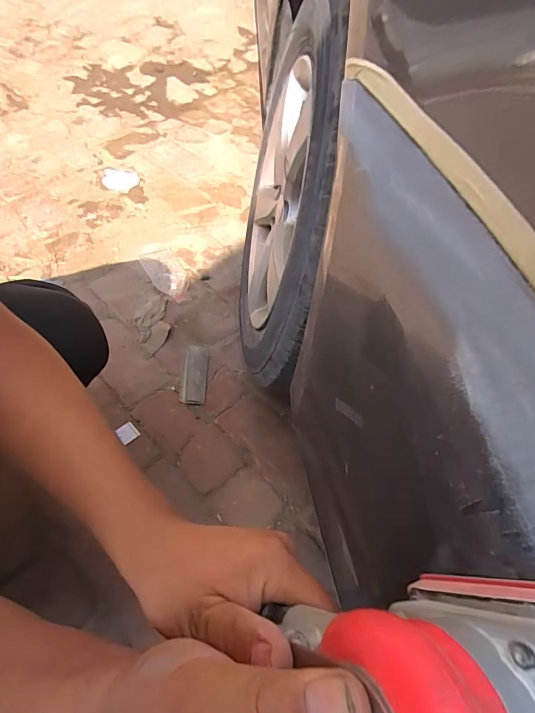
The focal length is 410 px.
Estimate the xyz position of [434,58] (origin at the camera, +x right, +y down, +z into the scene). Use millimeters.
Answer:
(212, -393, 635)

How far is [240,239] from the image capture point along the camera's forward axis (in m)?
1.16

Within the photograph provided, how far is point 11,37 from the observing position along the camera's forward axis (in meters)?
1.56

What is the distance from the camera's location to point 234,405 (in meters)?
0.87

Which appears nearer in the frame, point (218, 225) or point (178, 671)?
point (178, 671)

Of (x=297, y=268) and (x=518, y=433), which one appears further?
(x=297, y=268)

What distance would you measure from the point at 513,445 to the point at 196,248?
1.03m

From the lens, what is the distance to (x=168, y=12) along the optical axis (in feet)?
6.39

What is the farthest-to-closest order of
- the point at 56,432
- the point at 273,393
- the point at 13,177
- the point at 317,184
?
1. the point at 13,177
2. the point at 273,393
3. the point at 317,184
4. the point at 56,432

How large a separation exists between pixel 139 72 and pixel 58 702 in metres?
1.91

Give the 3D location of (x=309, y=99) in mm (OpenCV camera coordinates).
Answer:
(45, -325, 578)

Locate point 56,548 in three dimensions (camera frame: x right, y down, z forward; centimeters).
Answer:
(-36.4, 33.1, 63.2)

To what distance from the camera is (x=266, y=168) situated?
90.6 centimetres

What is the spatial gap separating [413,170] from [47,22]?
2.08 m

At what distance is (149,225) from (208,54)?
1.09 meters

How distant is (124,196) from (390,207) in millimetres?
1095

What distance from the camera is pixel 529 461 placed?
0.627 ft

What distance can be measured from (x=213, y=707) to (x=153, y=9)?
2590 mm

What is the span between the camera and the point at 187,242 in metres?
1.14

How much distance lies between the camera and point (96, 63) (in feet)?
5.24

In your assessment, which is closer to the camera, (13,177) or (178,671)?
(178,671)

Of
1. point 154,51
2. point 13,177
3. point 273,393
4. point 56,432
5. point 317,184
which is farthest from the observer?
point 154,51

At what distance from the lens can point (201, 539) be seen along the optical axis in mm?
237
